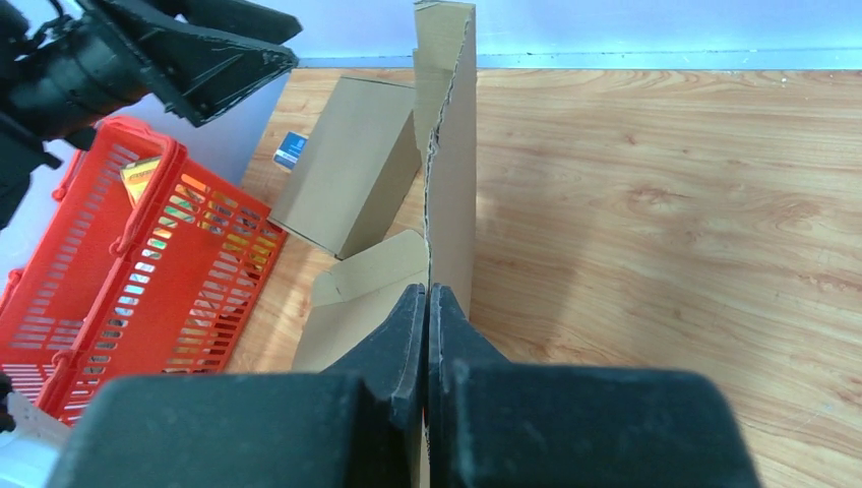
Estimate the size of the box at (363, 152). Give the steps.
Real span ≈ 25.6 cm
Edges: (317, 245), (399, 84)
Apparent span = sqrt((399 - 317)^2 + (245 - 84)^2) = 181 px
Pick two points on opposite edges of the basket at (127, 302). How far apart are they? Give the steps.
Real span ≈ 36.0 cm
Edges: (42, 240), (236, 343)
Apparent span = sqrt((236 - 42)^2 + (343 - 240)^2) = 220 px
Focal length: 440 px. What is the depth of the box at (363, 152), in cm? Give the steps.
Depth = focal length * real span / apparent span = 440 * 25.6 / 181 = 62.2 cm
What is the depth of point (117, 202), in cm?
76.6
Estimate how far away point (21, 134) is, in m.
0.305
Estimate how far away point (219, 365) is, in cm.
70.7
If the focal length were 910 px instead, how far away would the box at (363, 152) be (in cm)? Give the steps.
Depth = focal length * real span / apparent span = 910 * 25.6 / 181 = 128.7 cm
